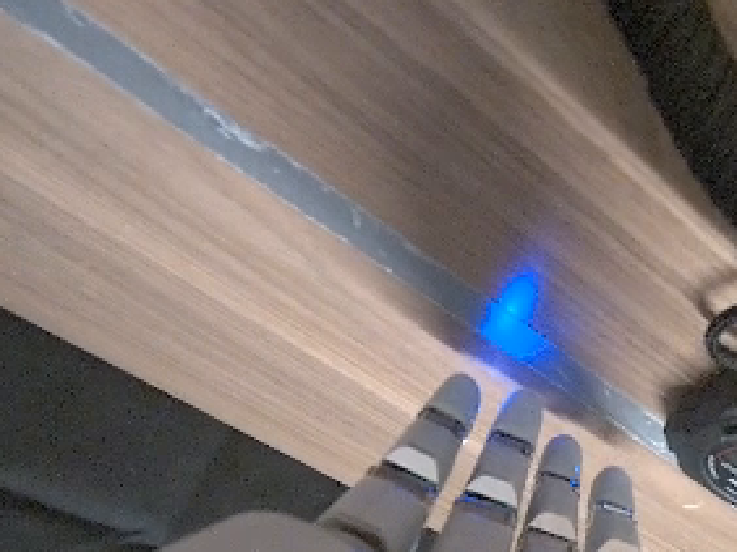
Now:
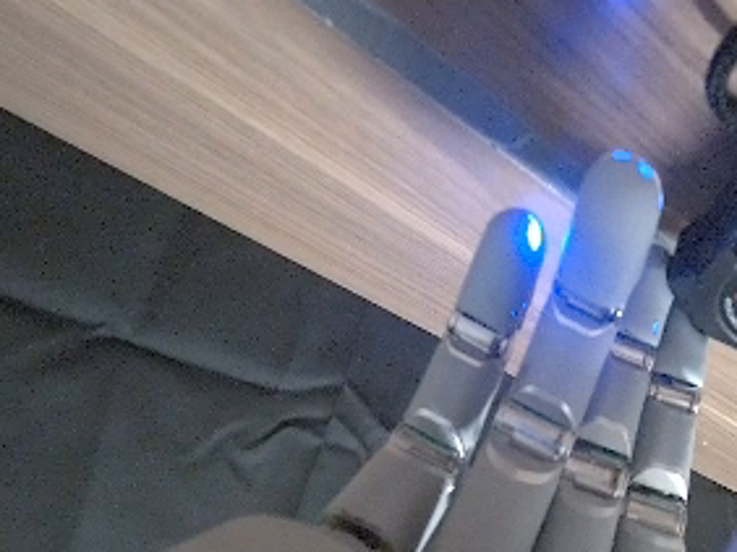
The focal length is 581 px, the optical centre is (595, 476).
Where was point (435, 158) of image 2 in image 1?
[461, 374]
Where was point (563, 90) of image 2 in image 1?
[569, 313]
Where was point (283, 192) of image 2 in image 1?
[325, 414]
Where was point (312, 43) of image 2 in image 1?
[370, 294]
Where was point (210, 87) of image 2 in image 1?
[279, 333]
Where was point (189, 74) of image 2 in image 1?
[264, 324]
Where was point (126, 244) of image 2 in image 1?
[174, 468]
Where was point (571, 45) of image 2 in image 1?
[575, 281]
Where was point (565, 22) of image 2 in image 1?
[571, 265]
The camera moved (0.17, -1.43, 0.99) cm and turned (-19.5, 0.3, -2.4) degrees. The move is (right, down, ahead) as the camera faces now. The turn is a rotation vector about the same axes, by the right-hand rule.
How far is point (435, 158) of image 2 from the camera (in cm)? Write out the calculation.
Match in image 1: (461, 374)
Lens distortion: small, but non-square pixels can throw off triangulation
Depth by eye ≈ 16.6 cm
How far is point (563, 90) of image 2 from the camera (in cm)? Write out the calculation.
Match in image 1: (569, 313)
Lens distortion: small, but non-square pixels can throw off triangulation
Depth by eye ≈ 12.1 cm
